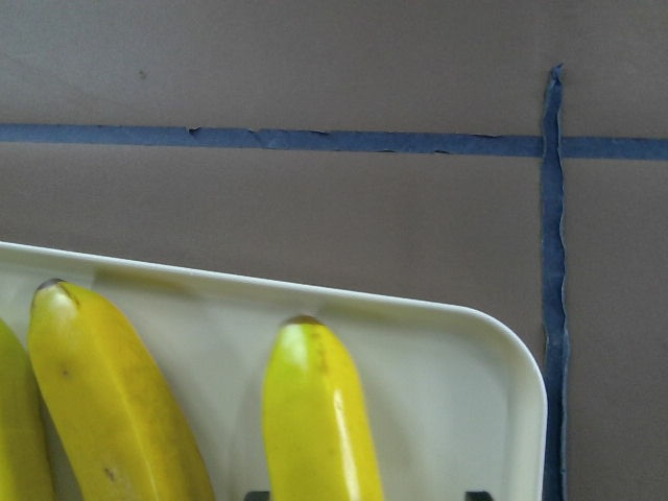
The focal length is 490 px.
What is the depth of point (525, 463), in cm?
17.8
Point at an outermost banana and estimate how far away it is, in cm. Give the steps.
Pixel: (318, 418)
Opposite edges: (262, 419), (365, 406)
Span in pixels = sqrt((365 - 262)^2 + (419 - 406)^2) = 104 px
Real span: about 3.6 cm
Distance = focal length * real span / span in pixels = 490 * 3.6 / 104 = 17.0 cm
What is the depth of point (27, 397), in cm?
20.3
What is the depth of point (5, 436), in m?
0.19
